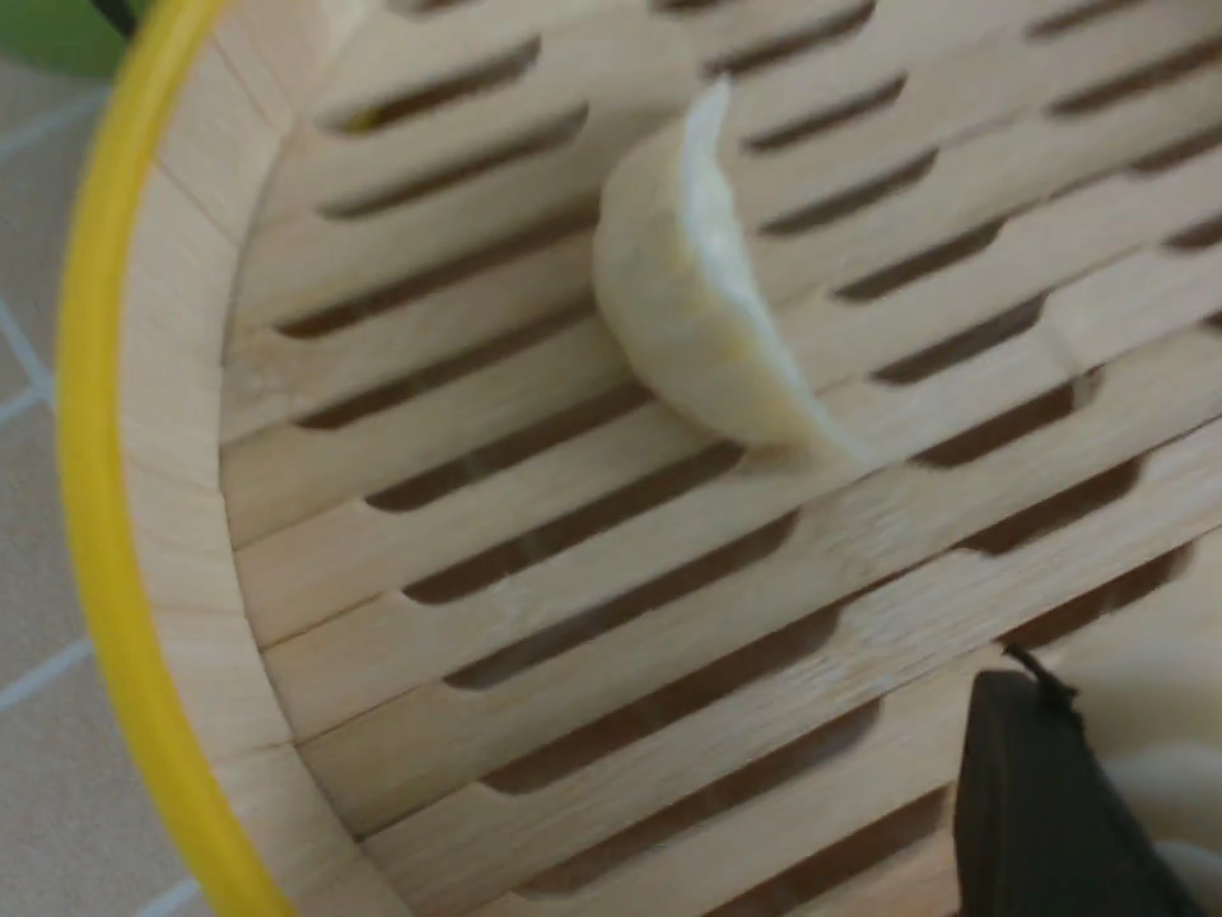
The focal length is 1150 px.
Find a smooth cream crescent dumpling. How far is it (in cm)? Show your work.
Position in the image: (677, 291)
Edge pixels: (645, 141), (750, 446)
Apparent span = √((750 − 645)² + (446 − 141)²) = 323 px
Real span ≈ 4.3 cm
Depth = focal length × real span / apparent span = 1150 × 4.3 / 323 = 15.3 cm
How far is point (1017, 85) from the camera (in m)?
0.177
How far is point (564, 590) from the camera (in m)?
0.154
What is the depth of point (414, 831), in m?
0.147
